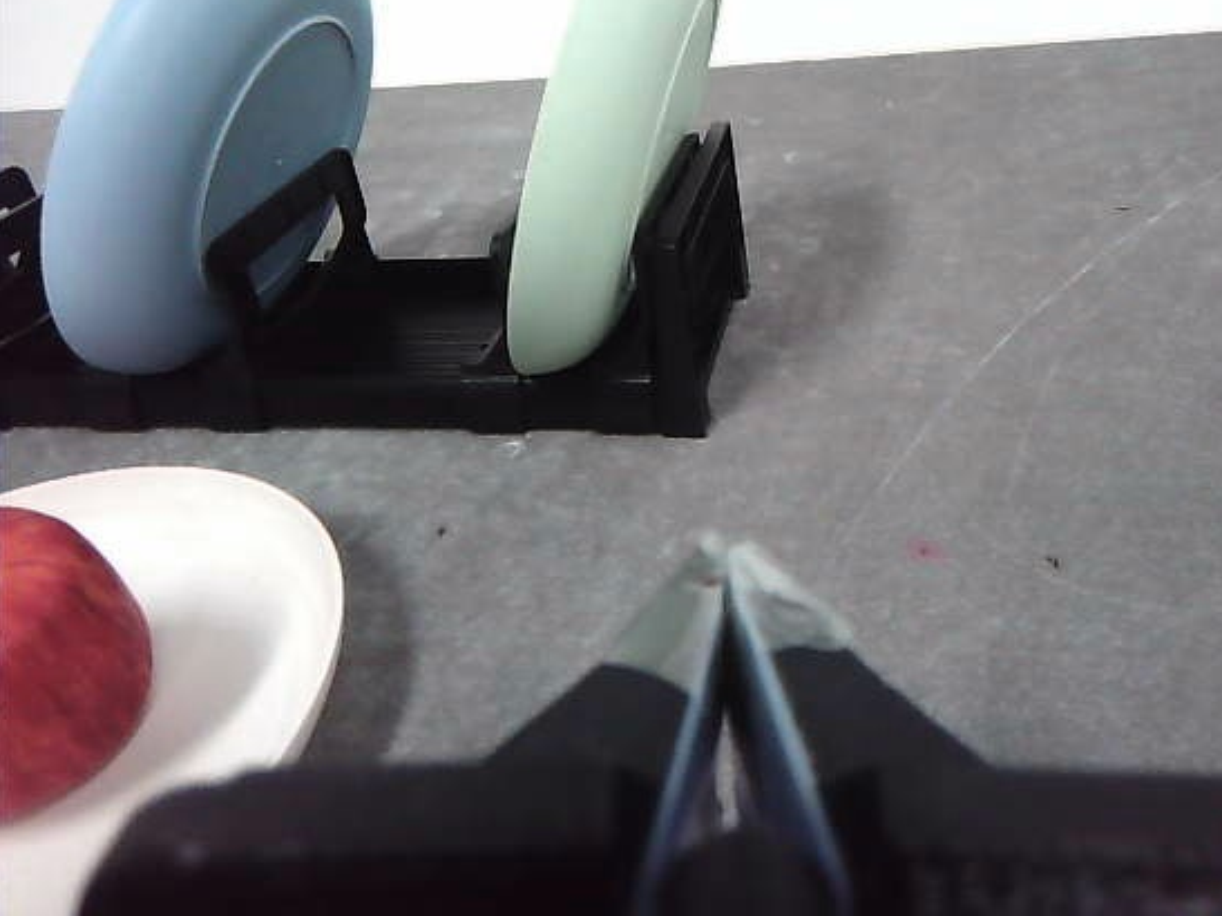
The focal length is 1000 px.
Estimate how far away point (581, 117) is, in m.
0.278
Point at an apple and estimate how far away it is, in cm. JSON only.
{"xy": [72, 631], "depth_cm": 24.1}
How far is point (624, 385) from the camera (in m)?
0.363
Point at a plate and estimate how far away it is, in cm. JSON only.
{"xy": [226, 72], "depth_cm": 33.0}
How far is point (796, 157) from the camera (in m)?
0.584
